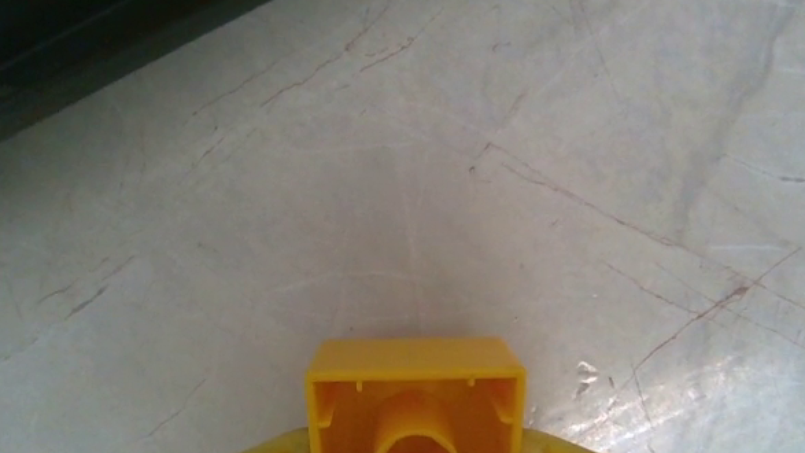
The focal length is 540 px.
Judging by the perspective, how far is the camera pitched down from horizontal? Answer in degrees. Approx. 86 degrees.
